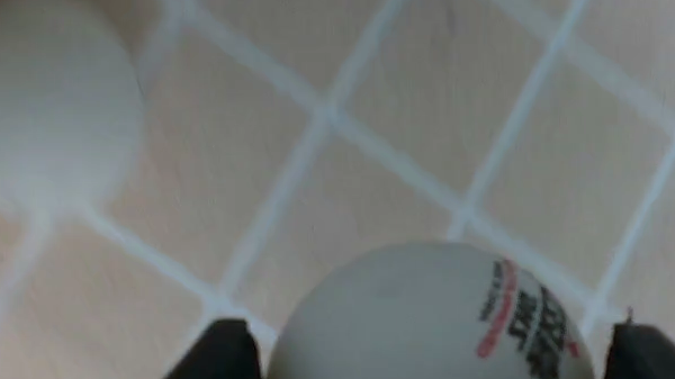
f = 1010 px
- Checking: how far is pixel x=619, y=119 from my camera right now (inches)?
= 9.8
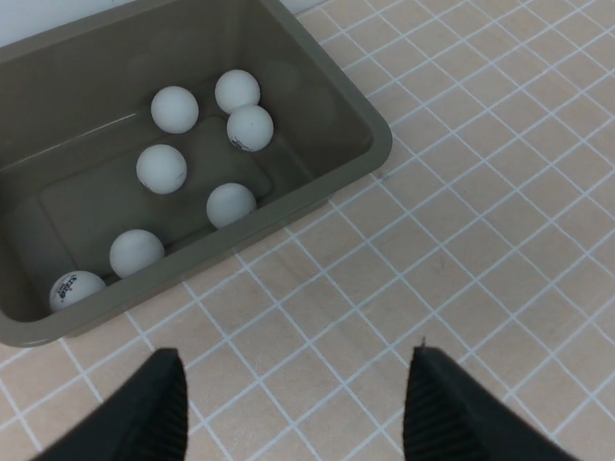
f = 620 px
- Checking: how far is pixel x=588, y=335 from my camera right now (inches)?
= 19.7
